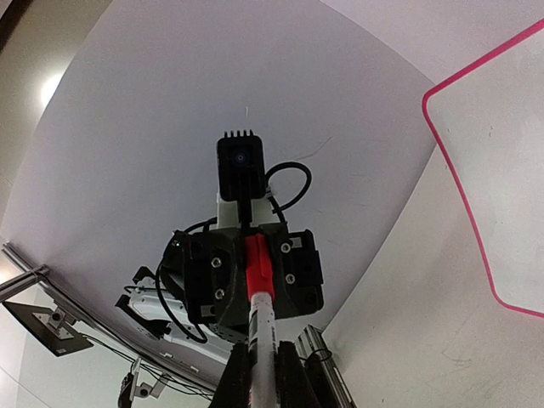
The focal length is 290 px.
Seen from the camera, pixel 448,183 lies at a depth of 555 millimeters.
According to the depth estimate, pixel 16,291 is 533 millimeters from the camera.
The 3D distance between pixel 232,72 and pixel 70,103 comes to 443 millimeters.
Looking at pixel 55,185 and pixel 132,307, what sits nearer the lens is pixel 132,307.
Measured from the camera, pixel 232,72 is 659 millimeters away.
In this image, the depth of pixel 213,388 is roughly 711 millimeters.
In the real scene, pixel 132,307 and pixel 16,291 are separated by 420 millimeters, point to point.
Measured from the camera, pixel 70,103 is 631 millimeters away.
